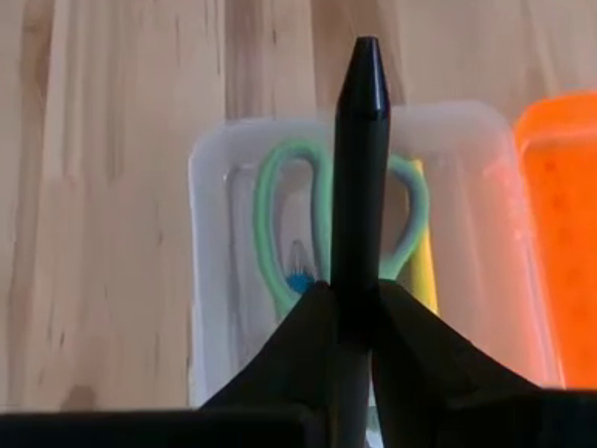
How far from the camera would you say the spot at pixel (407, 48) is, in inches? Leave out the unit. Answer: 9.8
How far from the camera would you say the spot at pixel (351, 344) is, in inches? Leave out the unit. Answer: 3.7
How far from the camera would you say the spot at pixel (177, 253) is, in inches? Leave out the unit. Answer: 9.0
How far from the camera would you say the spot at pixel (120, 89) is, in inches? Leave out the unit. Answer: 9.7
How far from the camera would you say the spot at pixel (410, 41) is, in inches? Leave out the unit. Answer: 9.8
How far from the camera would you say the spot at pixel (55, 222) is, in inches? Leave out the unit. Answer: 9.1
